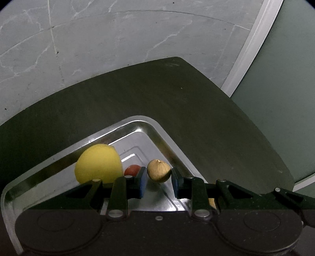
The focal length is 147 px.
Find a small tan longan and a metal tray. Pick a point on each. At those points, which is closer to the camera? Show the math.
Small tan longan: at (159, 170), depth ≈ 14.3 cm
Metal tray: at (157, 128), depth ≈ 23.0 cm
Comparison: 14.3 < 23.0
Answer: small tan longan
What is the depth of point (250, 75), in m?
0.665
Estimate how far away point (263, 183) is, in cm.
23.7
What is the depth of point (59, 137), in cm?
20.4
